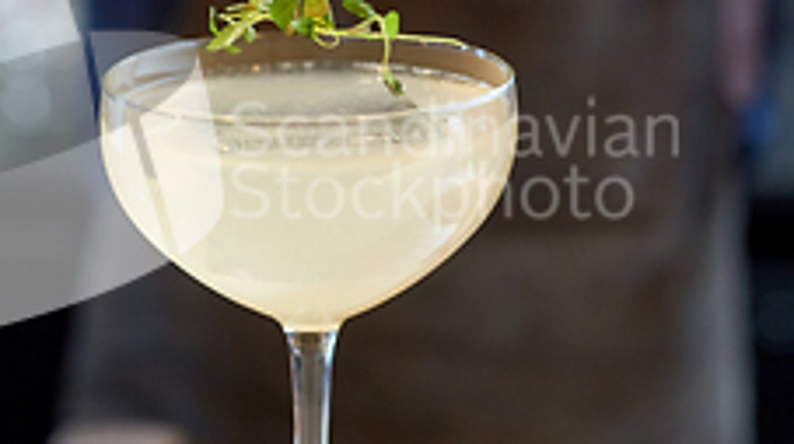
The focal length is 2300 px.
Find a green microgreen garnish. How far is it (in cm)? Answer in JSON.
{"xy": [320, 12], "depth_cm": 52.4}
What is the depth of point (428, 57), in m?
0.538
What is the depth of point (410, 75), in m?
0.541
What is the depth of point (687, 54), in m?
0.782
